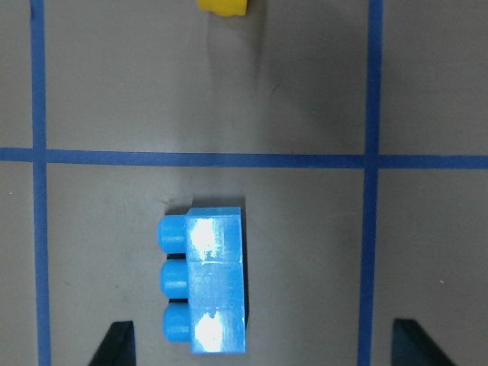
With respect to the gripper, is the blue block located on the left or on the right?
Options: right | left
left
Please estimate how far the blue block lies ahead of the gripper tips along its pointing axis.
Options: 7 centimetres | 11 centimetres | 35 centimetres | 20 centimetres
11 centimetres
